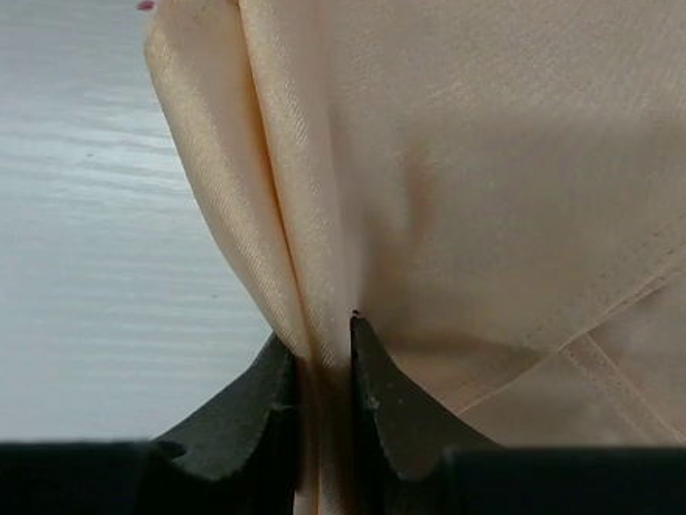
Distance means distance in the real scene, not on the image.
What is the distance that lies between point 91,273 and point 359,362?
0.073m

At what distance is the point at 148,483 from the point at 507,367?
118 mm

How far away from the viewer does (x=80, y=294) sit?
0.152 meters

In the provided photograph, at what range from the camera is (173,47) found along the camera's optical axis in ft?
0.379

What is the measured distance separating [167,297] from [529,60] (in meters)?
0.099

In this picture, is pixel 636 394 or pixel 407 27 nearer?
pixel 407 27

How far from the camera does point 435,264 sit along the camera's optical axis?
0.137 m

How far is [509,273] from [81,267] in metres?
0.103

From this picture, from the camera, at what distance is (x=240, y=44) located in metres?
0.117

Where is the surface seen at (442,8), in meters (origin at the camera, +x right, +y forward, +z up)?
(0.020, 0.121, 0.050)

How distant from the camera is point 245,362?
6.15 inches

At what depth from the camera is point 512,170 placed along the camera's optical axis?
13.0 centimetres

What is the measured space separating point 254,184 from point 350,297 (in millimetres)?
34

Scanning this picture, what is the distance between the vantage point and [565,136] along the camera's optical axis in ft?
0.414

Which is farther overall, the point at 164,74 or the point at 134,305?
the point at 134,305

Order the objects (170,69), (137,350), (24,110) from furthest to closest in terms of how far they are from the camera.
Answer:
1. (137,350)
2. (24,110)
3. (170,69)

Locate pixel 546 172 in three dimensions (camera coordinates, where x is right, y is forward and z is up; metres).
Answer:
(0.043, 0.129, 0.018)

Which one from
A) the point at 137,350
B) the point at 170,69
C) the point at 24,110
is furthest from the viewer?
the point at 137,350

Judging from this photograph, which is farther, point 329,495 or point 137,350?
point 137,350

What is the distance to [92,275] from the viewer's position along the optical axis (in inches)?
5.90

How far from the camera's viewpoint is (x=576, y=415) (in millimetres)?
148

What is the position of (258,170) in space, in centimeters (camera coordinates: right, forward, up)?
(-1.7, 12.2, 1.7)

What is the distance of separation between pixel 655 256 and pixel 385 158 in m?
0.063
